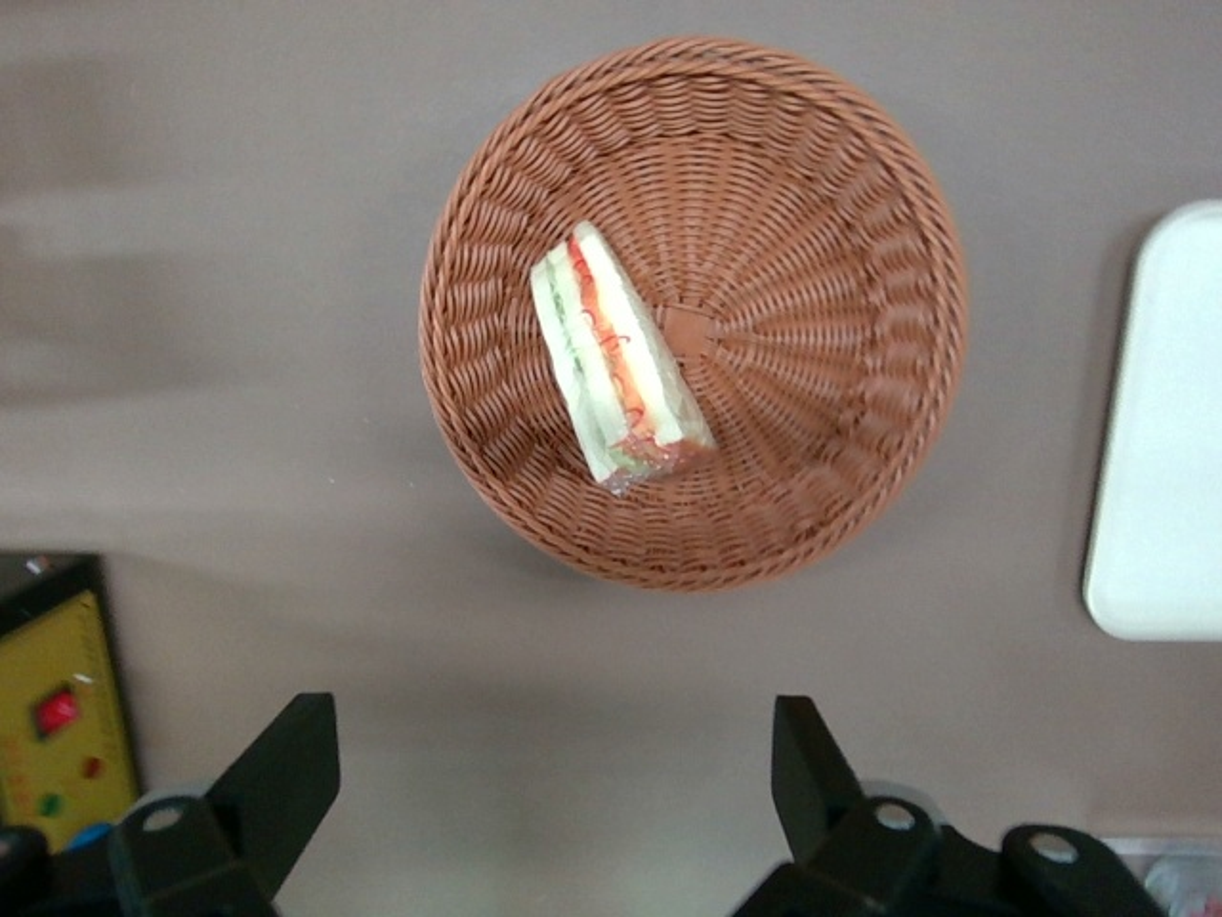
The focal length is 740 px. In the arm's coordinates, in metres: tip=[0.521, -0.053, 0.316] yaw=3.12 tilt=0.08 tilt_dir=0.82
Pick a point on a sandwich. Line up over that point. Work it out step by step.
Sandwich: at (611, 373)
Spot straight below the gripper: (610, 488)
Error right in the image ≈ 0.000 m
Error up in the image ≈ 0.052 m
Image right, in the arm's axes = (cos(yaw), sin(yaw)) = (cos(3.12), sin(3.12)) = (-1.000, 0.022)
Image up, in the arm's axes = (-sin(yaw), cos(yaw)) = (-0.022, -1.000)
Move = error right × image right + error up × image up = 0.000 × (-1.000, 0.022) + 0.052 × (-0.022, -1.000) = (-0.001, -0.052) m
Target = tip + move = (0.521, -0.053) + (-0.001, -0.052) = (0.520, -0.105) m
Distance to move = √((-0.001)² + (-0.052)²) = 0.052 m
Lined up before moving (within 0.02 m)? 0.052 ≥ 0.02, so no
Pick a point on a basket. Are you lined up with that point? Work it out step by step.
Basket: at (821, 289)
Spot straight below the gripper: (610, 488)
Error right in the image ≈ 0.116 m
Error up in the image ≈ 0.092 m
Image right, in the arm's axes = (cos(yaw), sin(yaw)) = (cos(3.12), sin(3.12)) = (-1.000, 0.022)
Image up, in the arm's axes = (-sin(yaw), cos(yaw)) = (-0.022, -1.000)
Move = error right × image right + error up × image up = 0.116 × (-1.000, 0.022) + 0.092 × (-0.022, -1.000) = (-0.118, -0.089) m
Target = tip + move = (0.521, -0.053) + (-0.118, -0.089) = (0.403, -0.142) m
Distance to move = √((-0.118)² + (-0.089)²) = 0.148 m
Lined up (within 0.02 m)? 0.148 ≥ 0.02, so no
